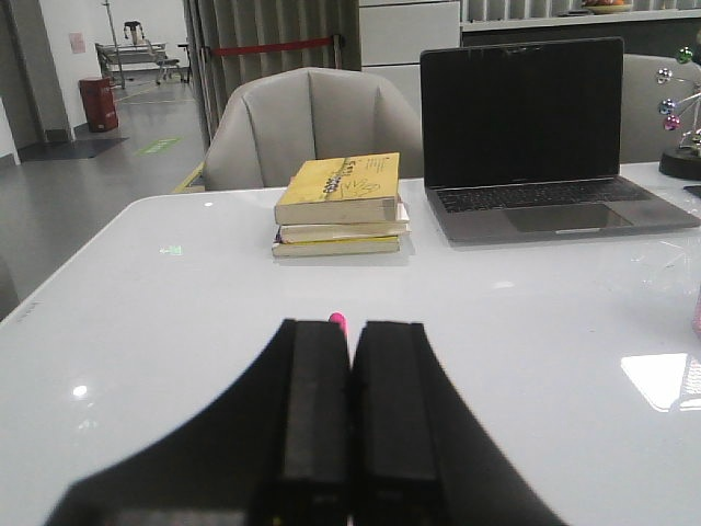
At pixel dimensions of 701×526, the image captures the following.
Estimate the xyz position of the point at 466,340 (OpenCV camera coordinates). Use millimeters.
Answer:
(98, 87, 462)

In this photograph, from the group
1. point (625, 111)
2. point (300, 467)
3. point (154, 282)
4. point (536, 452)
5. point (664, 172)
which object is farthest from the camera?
point (625, 111)

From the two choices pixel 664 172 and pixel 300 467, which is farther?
pixel 664 172

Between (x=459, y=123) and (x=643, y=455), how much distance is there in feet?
1.866

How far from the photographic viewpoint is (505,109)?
81.1 cm

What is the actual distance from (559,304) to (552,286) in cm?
3.5

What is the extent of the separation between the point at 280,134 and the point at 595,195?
660 mm

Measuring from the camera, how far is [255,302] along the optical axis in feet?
1.794

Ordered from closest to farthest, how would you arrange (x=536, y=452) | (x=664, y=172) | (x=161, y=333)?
(x=536, y=452) → (x=161, y=333) → (x=664, y=172)

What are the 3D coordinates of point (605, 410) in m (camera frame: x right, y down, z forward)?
(0.175, 0.119, 0.375)

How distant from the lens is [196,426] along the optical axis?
2.99 inches

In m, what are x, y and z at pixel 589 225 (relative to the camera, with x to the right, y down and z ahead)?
(0.290, -0.016, 0.657)

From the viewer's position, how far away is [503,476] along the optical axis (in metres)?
0.071

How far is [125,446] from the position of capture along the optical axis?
0.370 meters

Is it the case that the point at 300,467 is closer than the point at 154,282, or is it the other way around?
the point at 300,467

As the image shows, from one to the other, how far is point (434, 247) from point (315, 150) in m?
0.617

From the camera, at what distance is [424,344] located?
0.105 metres

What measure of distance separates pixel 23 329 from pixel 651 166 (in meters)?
0.924

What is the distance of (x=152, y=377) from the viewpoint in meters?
0.440

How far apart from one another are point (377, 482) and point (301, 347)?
38 mm

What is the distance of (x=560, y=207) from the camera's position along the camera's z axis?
2.357 ft

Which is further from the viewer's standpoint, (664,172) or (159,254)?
(664,172)

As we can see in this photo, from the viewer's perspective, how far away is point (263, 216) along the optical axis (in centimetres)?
78.7
